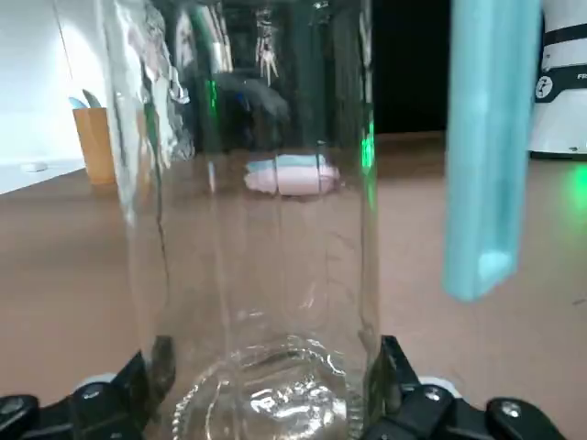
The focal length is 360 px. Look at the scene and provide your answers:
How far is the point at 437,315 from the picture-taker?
200mm

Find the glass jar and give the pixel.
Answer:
(256, 228)

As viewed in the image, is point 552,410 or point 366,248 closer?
point 552,410

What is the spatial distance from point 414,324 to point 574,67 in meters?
0.619

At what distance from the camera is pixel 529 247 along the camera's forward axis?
279 millimetres

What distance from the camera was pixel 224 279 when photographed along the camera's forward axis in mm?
124

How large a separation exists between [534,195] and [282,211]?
1.308 ft

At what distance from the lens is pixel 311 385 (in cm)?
10.8

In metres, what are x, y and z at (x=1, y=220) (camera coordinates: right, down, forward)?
(-0.371, -0.006, 0.445)

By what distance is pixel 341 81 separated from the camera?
192 millimetres

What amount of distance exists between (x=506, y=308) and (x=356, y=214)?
102mm

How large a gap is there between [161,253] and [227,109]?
58 millimetres

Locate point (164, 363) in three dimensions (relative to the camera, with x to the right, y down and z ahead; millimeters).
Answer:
(-49, 52, 133)

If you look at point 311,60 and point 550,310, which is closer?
point 311,60

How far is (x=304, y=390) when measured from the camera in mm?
106

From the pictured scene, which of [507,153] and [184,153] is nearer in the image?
[184,153]

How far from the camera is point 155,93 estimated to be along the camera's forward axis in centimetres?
11.7

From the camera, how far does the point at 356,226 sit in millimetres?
190
